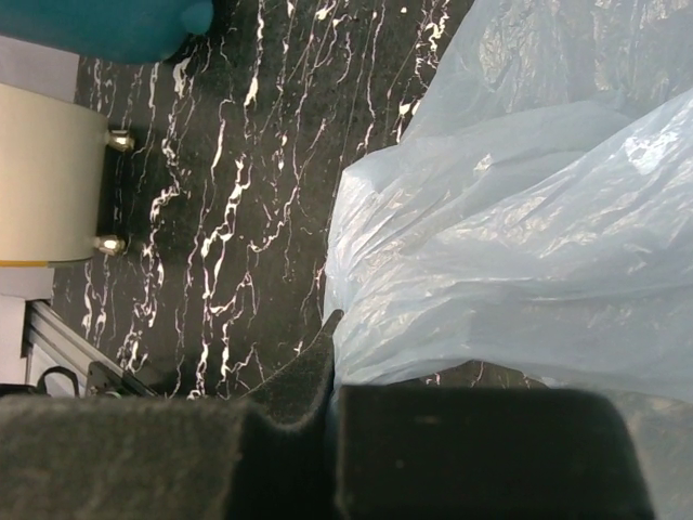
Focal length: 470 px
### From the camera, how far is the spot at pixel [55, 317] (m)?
0.723

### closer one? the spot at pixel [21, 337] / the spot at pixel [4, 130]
spot at pixel [4, 130]

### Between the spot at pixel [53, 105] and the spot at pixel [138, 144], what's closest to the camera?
spot at pixel [53, 105]

